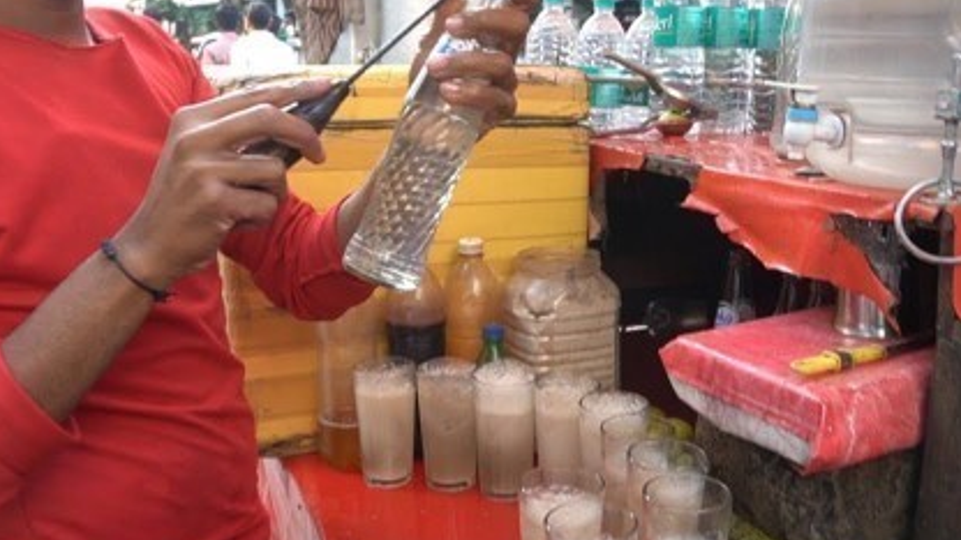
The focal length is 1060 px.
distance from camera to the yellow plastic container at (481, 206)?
~110.9cm
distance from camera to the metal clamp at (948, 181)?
~69.2cm
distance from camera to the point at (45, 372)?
~58.0cm
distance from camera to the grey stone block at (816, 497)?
~73.9cm
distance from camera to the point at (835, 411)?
~67.7cm
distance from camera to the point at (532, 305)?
~107.3cm
